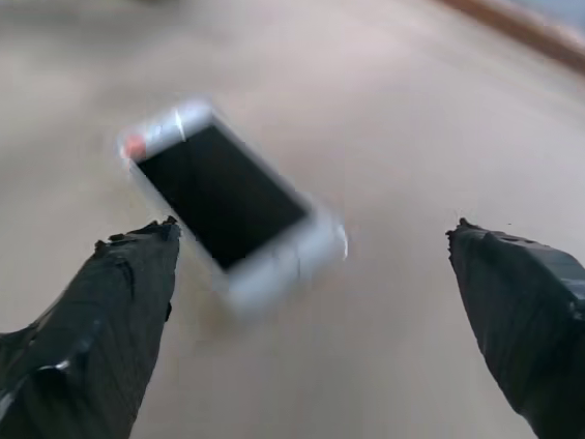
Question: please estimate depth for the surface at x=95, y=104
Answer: 216mm

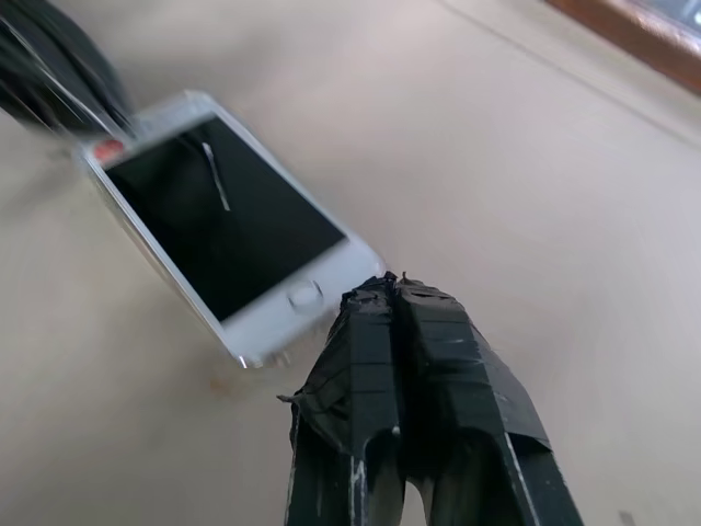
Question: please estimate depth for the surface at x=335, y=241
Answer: 141mm

